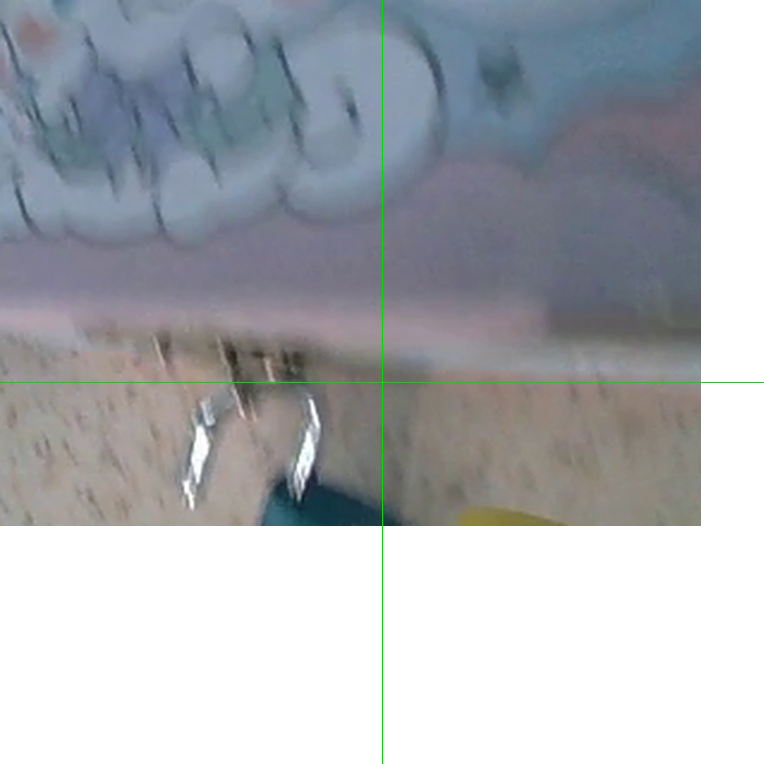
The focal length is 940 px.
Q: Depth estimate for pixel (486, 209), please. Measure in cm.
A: 8.7 cm.
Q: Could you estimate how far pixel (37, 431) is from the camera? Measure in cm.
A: 21.1 cm.
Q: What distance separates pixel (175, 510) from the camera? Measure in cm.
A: 18.7 cm.
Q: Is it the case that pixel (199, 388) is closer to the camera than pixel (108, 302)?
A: No.
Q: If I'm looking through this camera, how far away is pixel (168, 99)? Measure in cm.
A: 10.7 cm.
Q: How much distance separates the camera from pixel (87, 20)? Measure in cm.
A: 11.7 cm.
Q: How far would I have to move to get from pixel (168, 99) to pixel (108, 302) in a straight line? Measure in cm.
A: 2.5 cm.
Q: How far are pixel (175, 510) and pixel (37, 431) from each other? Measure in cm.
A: 4.6 cm.
